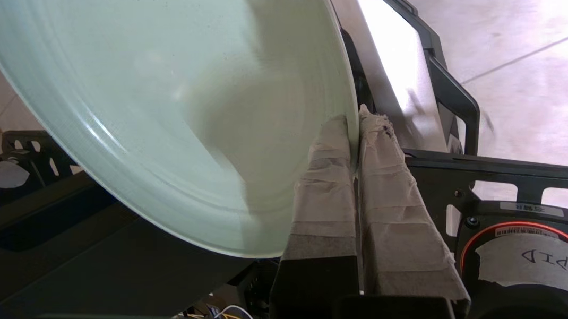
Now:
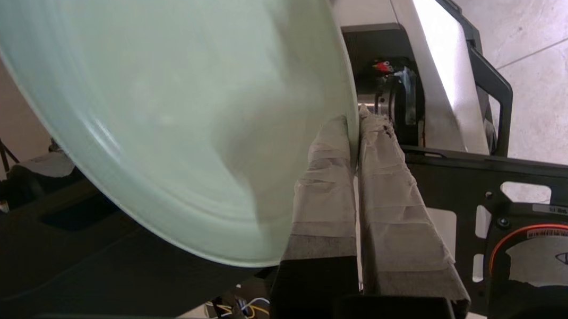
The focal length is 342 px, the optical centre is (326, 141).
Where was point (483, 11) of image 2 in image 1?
[449, 11]
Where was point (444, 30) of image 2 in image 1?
[397, 36]
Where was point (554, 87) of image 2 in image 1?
[529, 97]
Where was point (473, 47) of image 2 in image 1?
[432, 57]
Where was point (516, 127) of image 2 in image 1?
[487, 141]
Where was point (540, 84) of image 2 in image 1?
[513, 94]
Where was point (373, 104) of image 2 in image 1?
hidden
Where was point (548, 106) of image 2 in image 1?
[522, 119]
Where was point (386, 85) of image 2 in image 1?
hidden
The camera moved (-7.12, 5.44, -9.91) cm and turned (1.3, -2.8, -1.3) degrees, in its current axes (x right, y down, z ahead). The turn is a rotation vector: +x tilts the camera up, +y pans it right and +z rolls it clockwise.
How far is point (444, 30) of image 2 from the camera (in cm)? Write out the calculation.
In image 1: (397, 36)
Lens distortion: small
Corrected for the turn = (397, 36) rotated by (-1.3, 2.8, 1.3) degrees = (416, 45)
Disparity in x = 416 - 444 = -28 px
Pixels from centre = 416 - 326 = 90 px
Depth = (focal length * move right - pixels from centre * move ahead) / disparity = (342 * (-7.12) - 90 * (-9.91)) / (-28) = (-2435.04 - (-891.9)) / (-28) = -1543.14 / (-28) = 55.1 cm
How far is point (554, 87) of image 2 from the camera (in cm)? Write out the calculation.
In image 1: (529, 97)
Lens distortion: small
Corrected for the turn = (529, 97) rotated by (-1.3, 2.8, 1.3) degrees = (553, 109)
Disparity in y = 109 - 87 = 22 px
Pixels from centre = 109 - 141 = -32 px
Depth = (focal length * move down - pixels from centre * move ahead) / disparity = (342 * 5.44 - (-32) * (-9.91)) / 22 = (1860.48 - 317.12) / 22 = 1543.36 / 22 = 70.2 cm
